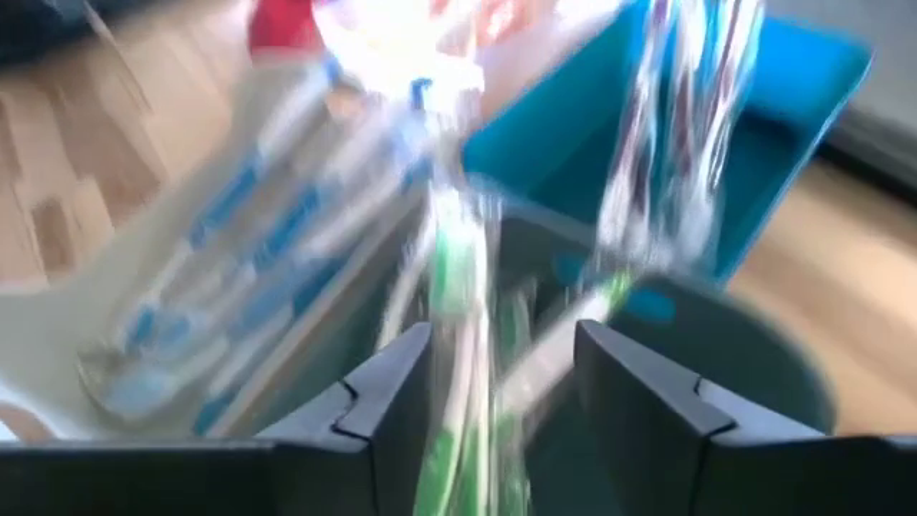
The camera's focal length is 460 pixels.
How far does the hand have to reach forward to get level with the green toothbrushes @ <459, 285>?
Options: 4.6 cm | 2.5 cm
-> 4.6 cm
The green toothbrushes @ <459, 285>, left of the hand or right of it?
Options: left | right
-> left
